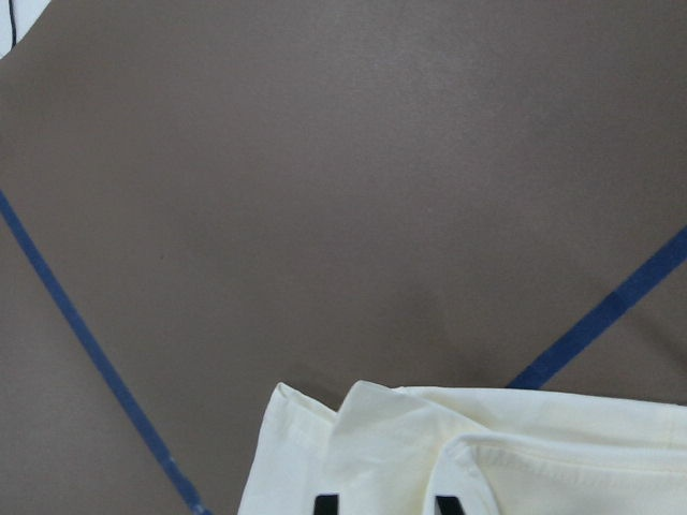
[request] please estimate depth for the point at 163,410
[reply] roughly 287 mm
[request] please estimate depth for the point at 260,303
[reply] roughly 275 mm
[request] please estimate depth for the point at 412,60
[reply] roughly 262 mm
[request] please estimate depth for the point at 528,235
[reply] roughly 231 mm
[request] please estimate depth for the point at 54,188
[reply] roughly 337 mm
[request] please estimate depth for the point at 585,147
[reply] roughly 227 mm
